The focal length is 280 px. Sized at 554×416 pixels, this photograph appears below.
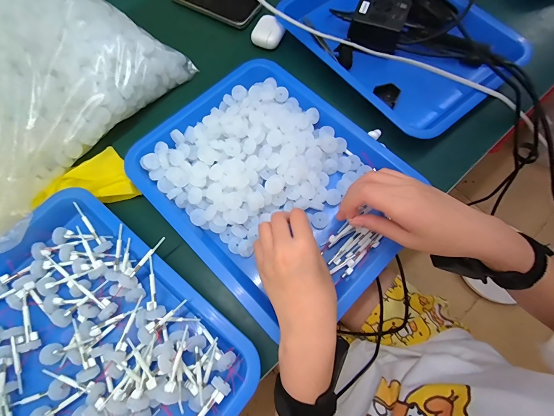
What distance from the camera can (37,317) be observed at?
32.4 centimetres

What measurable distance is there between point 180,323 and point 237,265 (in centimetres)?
8.9

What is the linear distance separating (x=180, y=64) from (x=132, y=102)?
0.304ft

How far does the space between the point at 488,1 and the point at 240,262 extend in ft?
2.146

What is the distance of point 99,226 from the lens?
358mm

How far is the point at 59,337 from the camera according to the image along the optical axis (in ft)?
1.063

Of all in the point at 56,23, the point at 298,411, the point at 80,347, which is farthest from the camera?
the point at 56,23

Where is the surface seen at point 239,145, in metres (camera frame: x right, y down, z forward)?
(-0.049, -0.082, 0.374)

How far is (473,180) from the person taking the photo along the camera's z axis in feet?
3.996

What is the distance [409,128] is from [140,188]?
14.09 inches

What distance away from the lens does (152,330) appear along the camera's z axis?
308mm

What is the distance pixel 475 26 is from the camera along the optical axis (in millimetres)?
461

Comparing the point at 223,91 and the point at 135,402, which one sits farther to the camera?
the point at 223,91

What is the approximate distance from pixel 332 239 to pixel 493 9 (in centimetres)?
56.3

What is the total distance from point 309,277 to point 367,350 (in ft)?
0.973

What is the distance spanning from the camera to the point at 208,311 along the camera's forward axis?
11.97 inches

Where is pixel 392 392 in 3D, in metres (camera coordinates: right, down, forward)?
(0.164, 0.262, 0.405)

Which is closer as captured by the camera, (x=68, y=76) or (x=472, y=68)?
(x=68, y=76)

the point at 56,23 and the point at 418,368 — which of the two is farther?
the point at 418,368

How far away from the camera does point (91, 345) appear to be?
12.32 inches

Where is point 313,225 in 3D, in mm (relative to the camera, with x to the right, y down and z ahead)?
(46, 22, 364)

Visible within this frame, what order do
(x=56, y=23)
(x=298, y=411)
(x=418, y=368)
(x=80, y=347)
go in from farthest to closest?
(x=418, y=368) → (x=56, y=23) → (x=80, y=347) → (x=298, y=411)

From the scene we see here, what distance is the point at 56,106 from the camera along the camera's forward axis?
374 millimetres
